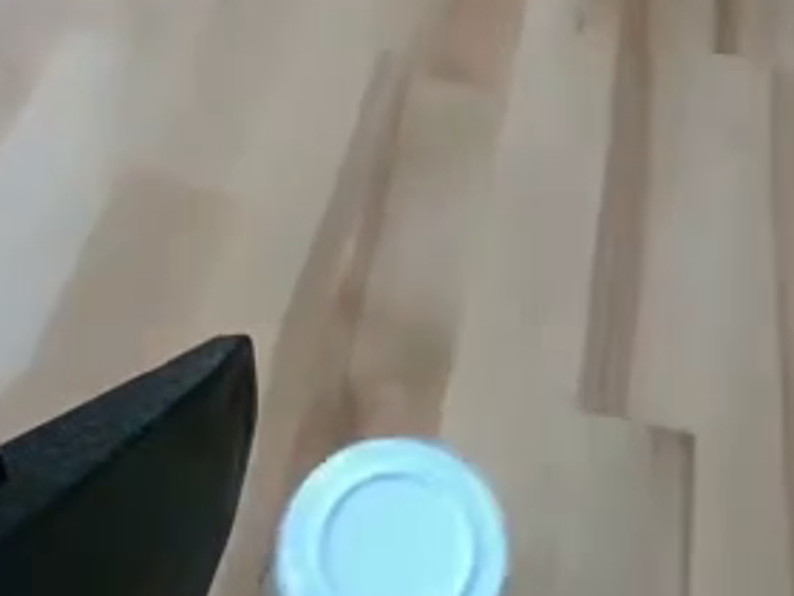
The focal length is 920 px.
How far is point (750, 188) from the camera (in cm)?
37.9
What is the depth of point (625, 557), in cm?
28.9
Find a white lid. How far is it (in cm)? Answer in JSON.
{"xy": [392, 540], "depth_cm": 17.7}
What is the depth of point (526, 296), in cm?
33.3
